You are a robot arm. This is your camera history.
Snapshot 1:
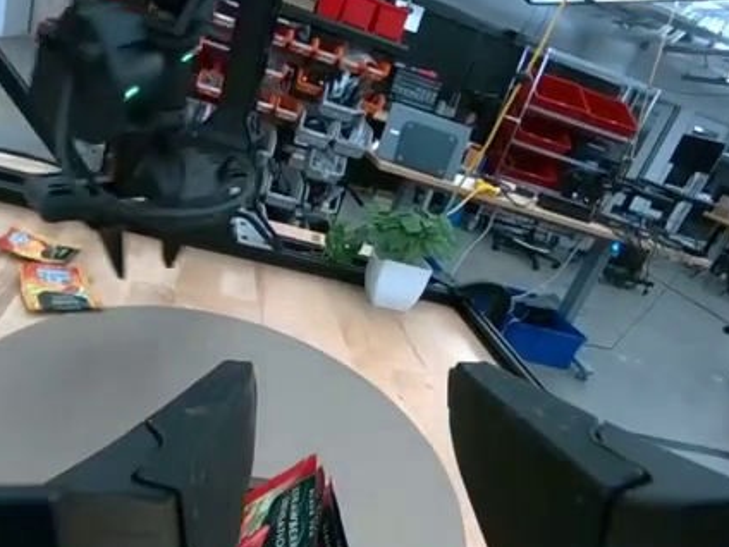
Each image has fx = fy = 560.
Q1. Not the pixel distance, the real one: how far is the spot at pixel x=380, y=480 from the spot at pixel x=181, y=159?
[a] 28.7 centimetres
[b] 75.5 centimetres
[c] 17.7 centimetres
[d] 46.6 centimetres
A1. a

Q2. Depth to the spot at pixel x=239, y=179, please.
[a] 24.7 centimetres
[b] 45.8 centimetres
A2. b

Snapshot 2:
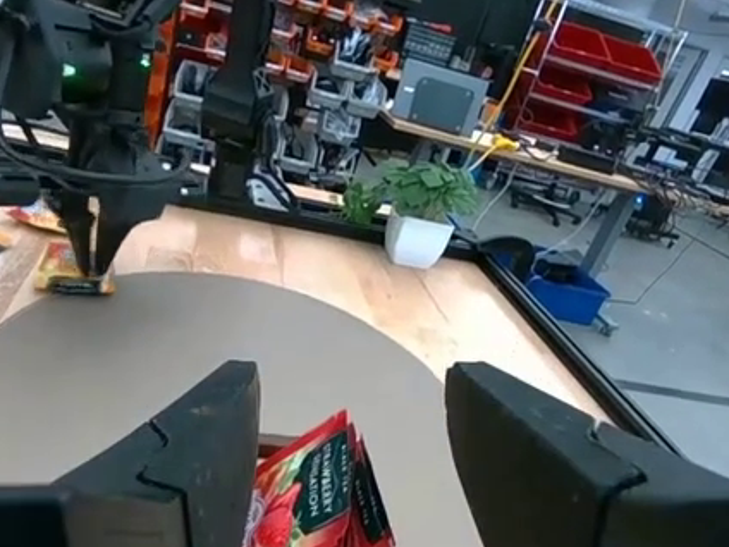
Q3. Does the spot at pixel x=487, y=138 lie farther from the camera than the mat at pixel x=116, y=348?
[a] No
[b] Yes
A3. b

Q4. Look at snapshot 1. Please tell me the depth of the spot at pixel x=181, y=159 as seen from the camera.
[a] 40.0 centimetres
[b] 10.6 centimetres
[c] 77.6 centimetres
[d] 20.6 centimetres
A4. a

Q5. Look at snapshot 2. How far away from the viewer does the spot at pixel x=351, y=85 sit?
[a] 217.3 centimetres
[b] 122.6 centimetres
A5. a

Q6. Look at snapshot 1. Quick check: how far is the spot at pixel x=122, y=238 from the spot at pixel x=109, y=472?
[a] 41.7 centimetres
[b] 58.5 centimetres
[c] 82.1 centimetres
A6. a

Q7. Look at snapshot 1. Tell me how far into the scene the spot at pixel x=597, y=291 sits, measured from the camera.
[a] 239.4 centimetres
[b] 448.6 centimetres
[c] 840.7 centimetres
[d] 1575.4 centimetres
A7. b

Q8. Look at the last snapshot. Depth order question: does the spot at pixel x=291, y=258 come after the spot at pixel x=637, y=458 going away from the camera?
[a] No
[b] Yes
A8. b

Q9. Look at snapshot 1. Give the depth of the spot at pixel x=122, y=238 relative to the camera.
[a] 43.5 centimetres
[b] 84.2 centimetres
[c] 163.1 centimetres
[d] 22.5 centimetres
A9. a

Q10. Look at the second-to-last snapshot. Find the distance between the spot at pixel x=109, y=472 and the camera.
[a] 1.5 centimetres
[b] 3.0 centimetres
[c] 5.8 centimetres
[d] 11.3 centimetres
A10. c

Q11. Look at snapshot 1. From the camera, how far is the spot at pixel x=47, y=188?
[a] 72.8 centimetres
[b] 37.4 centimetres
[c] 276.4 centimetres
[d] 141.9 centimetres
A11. b

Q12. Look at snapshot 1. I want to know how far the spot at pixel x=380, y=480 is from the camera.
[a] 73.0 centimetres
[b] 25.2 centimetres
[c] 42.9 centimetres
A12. c

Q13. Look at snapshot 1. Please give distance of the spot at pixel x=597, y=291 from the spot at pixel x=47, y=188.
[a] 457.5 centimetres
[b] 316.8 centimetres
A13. a

